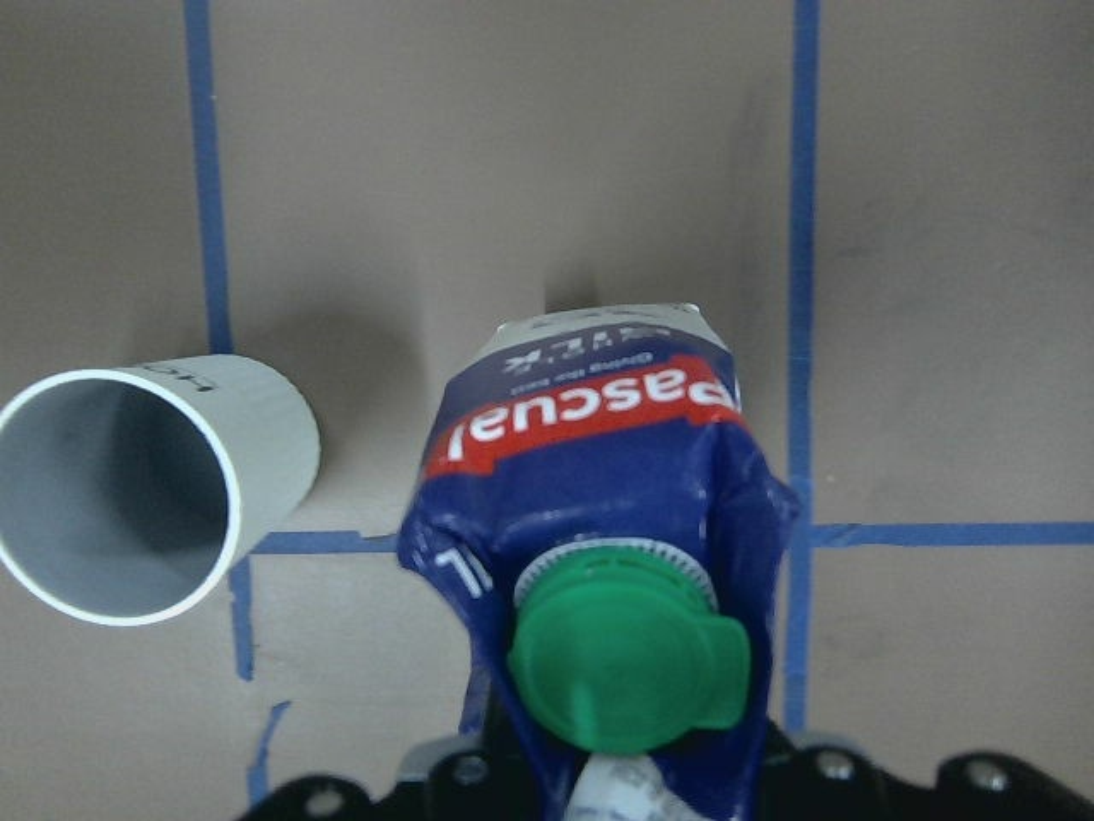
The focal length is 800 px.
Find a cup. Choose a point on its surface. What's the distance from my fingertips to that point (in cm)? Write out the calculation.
Where the fingertips would meet: at (608, 696), depth ~ 16.0 cm
Cup: at (149, 471), depth ~ 34.2 cm
Forward = object depth - fingertip depth = 34.2 - 16.0 = 18.2 cm
Right of the fingertips ~ -18.5 cm
Down from the fingertips ~ -3.1 cm
Distance = sqrt(forward**2 + right**2 + down**2) = sqrt(18.2**2 + (-18.5)**2 + (-3.1)**2) = 26.1 cm
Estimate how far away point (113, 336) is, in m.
0.34
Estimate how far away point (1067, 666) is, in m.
0.35
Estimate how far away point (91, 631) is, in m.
0.36
